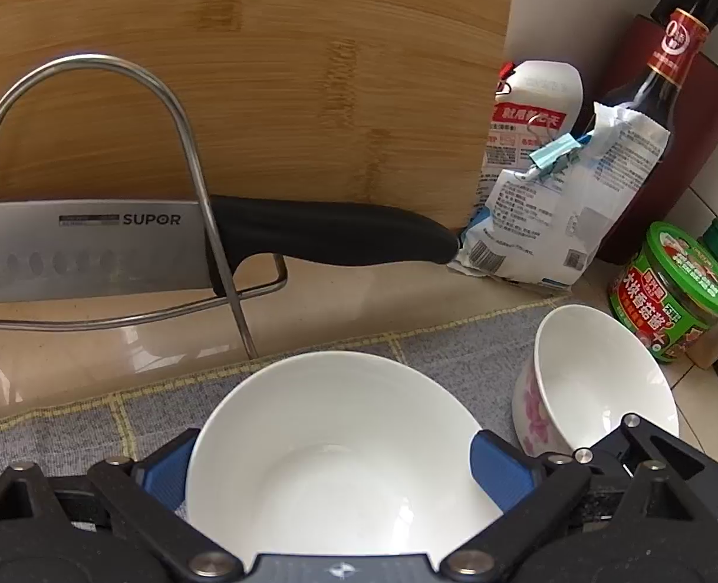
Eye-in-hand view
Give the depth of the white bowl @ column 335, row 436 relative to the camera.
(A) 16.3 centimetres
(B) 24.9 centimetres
(A) 16.3 centimetres
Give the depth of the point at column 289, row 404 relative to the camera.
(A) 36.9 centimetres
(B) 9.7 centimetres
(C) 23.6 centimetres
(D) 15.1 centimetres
(D) 15.1 centimetres
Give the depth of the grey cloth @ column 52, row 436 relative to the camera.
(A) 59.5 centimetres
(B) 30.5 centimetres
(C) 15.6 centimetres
(C) 15.6 centimetres
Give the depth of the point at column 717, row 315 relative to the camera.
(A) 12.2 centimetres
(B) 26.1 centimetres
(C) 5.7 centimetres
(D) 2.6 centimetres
(B) 26.1 centimetres
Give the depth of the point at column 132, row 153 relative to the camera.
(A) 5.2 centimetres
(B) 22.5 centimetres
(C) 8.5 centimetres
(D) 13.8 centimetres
(D) 13.8 centimetres
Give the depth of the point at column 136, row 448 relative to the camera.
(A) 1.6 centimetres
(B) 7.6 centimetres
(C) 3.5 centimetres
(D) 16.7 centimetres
(D) 16.7 centimetres
